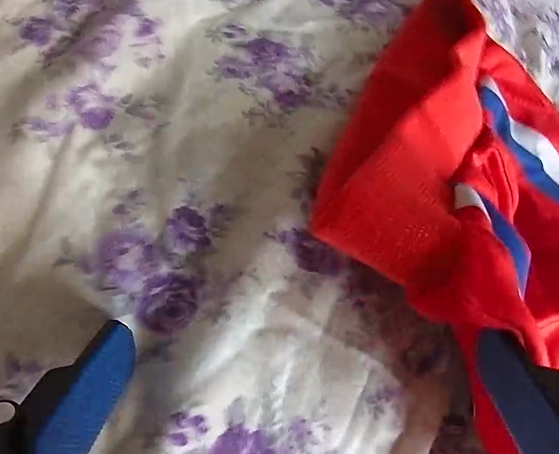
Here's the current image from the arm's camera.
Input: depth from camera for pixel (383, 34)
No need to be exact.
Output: 209 millimeters.
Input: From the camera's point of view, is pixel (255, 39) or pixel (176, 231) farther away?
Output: Pixel (255, 39).
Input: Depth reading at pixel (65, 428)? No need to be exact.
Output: 70 millimeters.
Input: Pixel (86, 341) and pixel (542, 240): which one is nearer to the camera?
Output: Pixel (86, 341).
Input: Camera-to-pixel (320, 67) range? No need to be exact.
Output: 185 millimeters.
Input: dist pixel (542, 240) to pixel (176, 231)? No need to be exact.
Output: 184 millimeters.
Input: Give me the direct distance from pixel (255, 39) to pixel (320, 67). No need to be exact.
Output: 33 millimeters.
